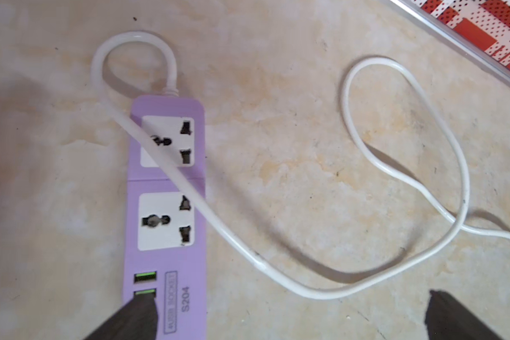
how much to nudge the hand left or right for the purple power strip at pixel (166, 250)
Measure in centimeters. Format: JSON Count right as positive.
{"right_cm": -8.2}
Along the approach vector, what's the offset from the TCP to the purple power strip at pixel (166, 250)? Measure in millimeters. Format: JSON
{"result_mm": 77}
